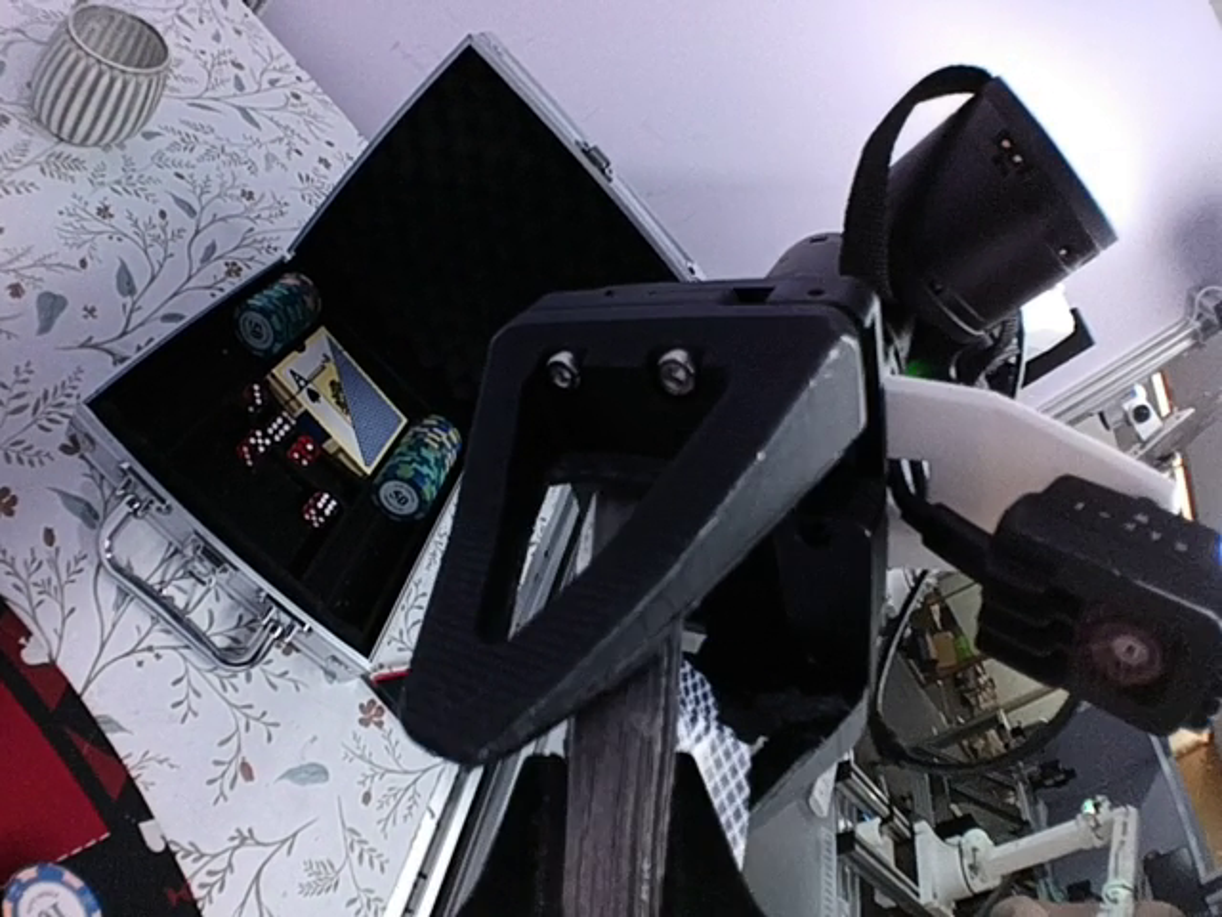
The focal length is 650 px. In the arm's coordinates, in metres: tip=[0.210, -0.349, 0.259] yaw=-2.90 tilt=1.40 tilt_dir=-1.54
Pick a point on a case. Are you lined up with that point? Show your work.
Case: at (482, 209)
Spot straight below the gripper: (169, 853)
Error right in the image ≈ -0.024 m (measured in the arm's xy plane; from this camera angle, the point appears right of the landing spot)
Error up in the image ≈ 0.337 m
Image right, in the arm's axes = (cos(yaw), sin(yaw)) = (cos(-2.90), sin(-2.90)) = (-0.971, -0.239)
Image up, in the arm's axes = (-sin(yaw), cos(yaw)) = (0.239, -0.971)
Move = error right · image right + error up · image up = -0.024 · (-0.971, -0.239) + 0.337 · (0.239, -0.971) = (0.104, -0.321) m
Goal = tip + move = (0.210, -0.349) + (0.104, -0.321) = (0.314, -0.670) m
Distance to move = √(0.104² + (-0.321)²) = 0.337 m
Lined up (within 0.02 m)? 0.337 ≥ 0.02, so no
